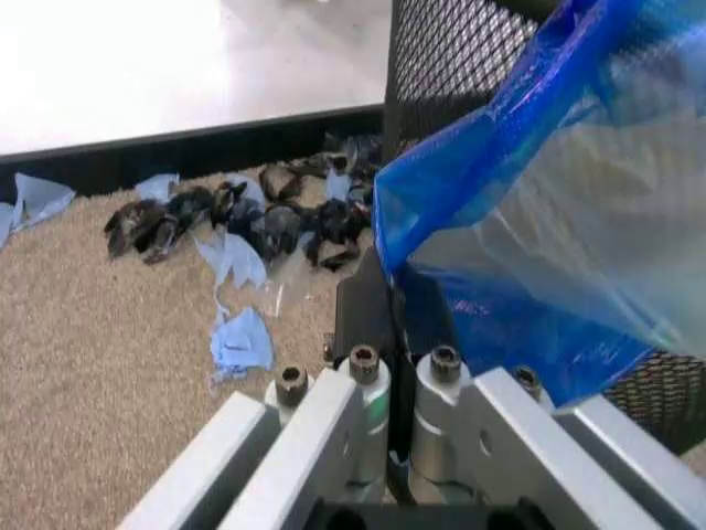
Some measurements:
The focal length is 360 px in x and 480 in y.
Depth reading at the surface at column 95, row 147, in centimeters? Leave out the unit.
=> 40.5
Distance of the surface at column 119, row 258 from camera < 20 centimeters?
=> no
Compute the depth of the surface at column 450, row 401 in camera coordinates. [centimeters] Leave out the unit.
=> 8.2
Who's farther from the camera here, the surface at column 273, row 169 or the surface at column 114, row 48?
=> surface at column 273, row 169
